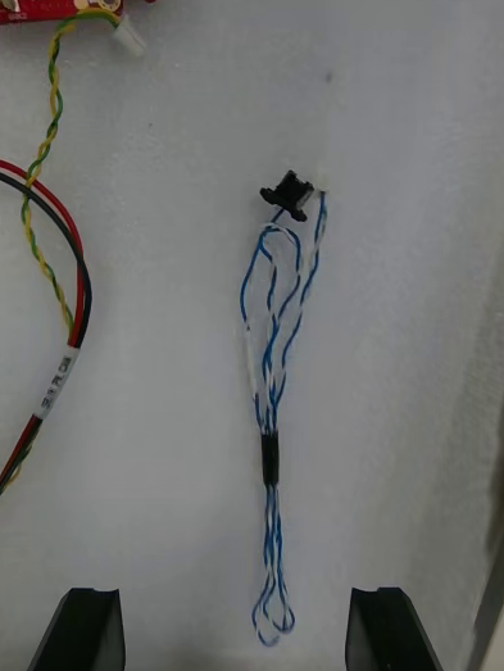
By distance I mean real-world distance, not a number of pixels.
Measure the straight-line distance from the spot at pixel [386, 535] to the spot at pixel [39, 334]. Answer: 5.5 inches
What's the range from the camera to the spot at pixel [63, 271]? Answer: 5.8 inches
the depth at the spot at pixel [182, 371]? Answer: 6.3 inches
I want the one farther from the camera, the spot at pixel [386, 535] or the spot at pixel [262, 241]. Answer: the spot at pixel [386, 535]
